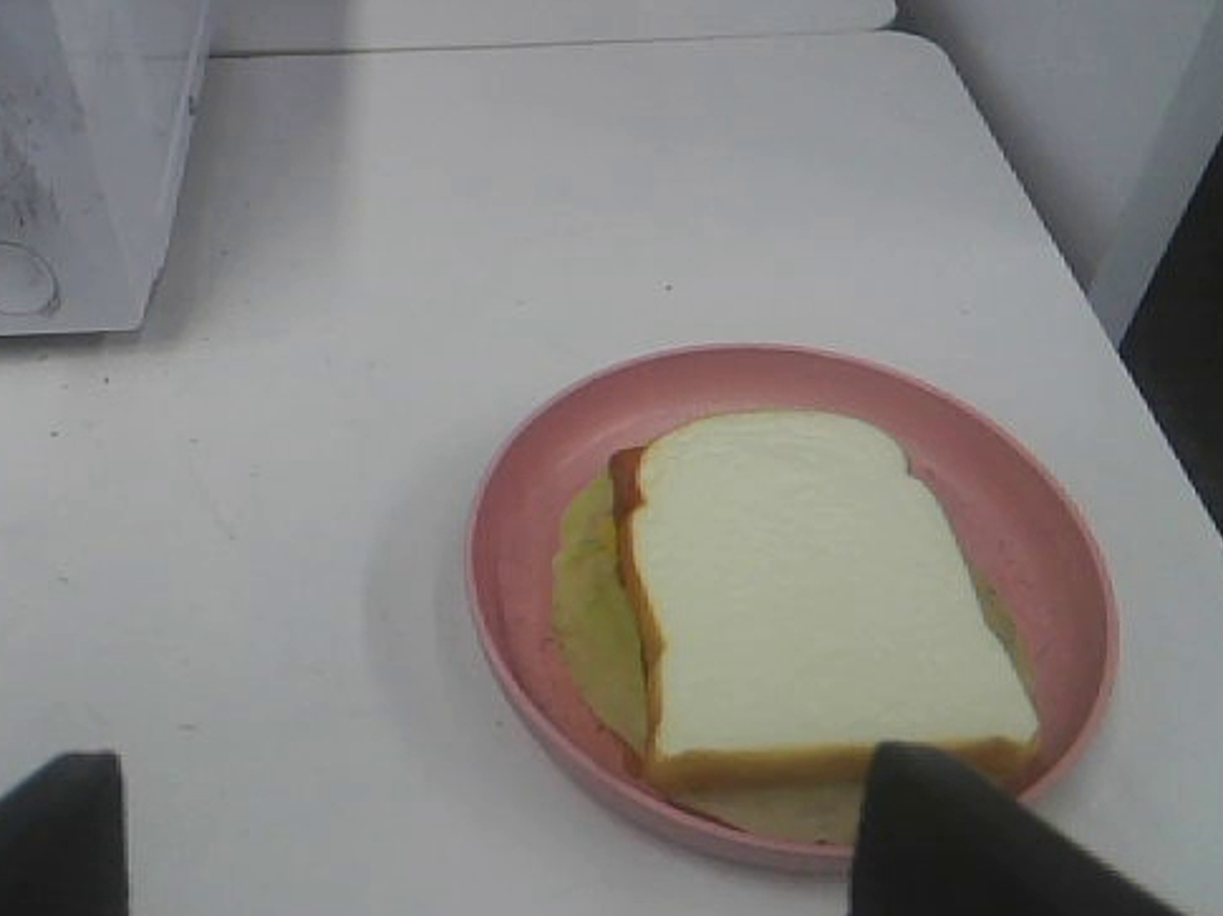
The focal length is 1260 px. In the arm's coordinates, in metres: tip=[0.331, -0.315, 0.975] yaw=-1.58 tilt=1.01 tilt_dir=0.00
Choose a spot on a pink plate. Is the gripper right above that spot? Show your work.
Pink plate: at (528, 495)
Where the gripper would land: below the picture
Offset right in the picture ≈ 0.017 m
Offset up in the picture ≈ 0.227 m
Picture right, in the arm's axes = (cos(yaw), sin(yaw)) = (cos(-1.58), sin(-1.58)) = (-0.009, -1.000)
Picture up, in the arm's axes = (-sin(yaw), cos(yaw)) = (1.000, -0.009)
Move = offset right × picture right + offset up × picture up = 0.017 × (-0.009, -1.000) + 0.227 × (1.000, -0.009) = (0.227, -0.019) m
New position = tip + move = (0.331, -0.315) + (0.227, -0.019) = (0.558, -0.334) m
Length of the move = √(0.227² + (-0.019)²) = 0.228 m
Lined up (within 0.02 m)? 0.228 ≥ 0.02, so no
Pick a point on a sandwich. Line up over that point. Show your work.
Sandwich: at (820, 586)
Where the gripper would land: below the picture
Offset right in the picture ≈ 0.103 m
Offset up in the picture ≈ 0.163 m
Picture right, in the arm's axes = (cos(yaw), sin(yaw)) = (cos(-1.58), sin(-1.58)) = (-0.009, -1.000)
Picture up, in the arm's axes = (-sin(yaw), cos(yaw)) = (1.000, -0.009)
Move = offset right × picture right + offset up × picture up = 0.103 × (-0.009, -1.000) + 0.163 × (1.000, -0.009) = (0.162, -0.104) m
New position = tip + move = (0.331, -0.315) + (0.162, -0.104) = (0.493, -0.419) m
Length of the move = √(0.162² + (-0.104)²) = 0.193 m
Lined up before moving (within 0.02 m)? 0.193 ≥ 0.02, so no
